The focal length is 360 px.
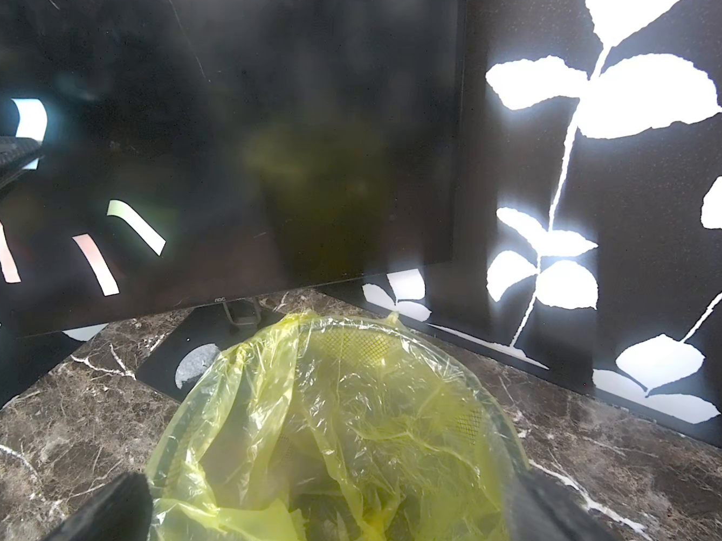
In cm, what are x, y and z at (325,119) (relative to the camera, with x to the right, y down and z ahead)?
(-3.6, -13.4, 35.1)

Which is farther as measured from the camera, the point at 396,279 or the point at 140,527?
the point at 396,279

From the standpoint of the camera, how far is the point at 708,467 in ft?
1.60

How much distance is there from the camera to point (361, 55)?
32.5cm

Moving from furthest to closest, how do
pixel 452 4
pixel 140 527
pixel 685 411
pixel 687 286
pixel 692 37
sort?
pixel 685 411 → pixel 687 286 → pixel 692 37 → pixel 452 4 → pixel 140 527

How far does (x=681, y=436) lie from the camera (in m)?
0.52

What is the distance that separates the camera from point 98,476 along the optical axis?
466 millimetres

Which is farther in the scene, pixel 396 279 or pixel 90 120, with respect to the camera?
pixel 396 279

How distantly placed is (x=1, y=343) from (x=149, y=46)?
58.5 cm

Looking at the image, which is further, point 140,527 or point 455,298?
point 455,298

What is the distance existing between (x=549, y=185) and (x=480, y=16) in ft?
0.63

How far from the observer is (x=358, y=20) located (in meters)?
0.31

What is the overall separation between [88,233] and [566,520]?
46.8 centimetres

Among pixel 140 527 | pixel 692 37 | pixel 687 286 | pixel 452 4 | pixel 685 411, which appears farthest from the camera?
pixel 685 411

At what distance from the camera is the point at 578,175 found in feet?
1.46

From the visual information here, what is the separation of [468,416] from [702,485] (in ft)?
1.36

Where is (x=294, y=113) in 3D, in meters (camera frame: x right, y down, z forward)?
(-0.065, -0.137, 0.343)

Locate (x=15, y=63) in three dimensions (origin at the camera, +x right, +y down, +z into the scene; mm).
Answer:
(-297, -166, 286)

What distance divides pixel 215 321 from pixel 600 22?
65.7cm

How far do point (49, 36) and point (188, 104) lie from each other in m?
0.11

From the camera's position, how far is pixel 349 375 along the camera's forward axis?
332 mm

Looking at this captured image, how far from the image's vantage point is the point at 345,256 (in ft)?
1.48

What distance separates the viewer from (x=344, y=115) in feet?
1.15
